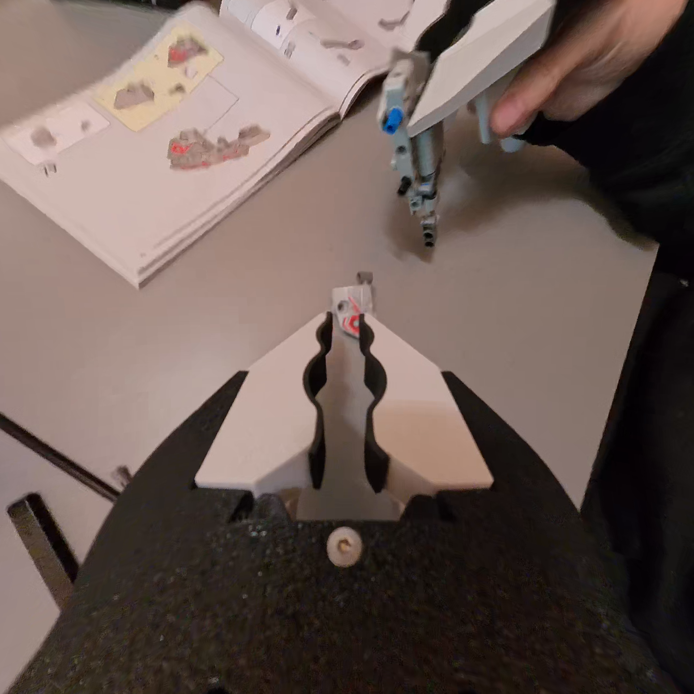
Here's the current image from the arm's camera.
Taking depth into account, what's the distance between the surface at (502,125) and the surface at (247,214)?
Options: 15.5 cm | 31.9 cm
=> 15.5 cm
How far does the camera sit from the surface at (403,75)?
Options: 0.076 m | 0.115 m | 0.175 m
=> 0.115 m
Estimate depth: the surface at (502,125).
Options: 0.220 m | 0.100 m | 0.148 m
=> 0.148 m
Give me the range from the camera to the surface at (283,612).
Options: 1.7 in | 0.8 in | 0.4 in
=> 1.7 in
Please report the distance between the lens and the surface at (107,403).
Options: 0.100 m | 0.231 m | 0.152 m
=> 0.152 m
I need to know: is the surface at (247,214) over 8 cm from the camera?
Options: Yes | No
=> Yes
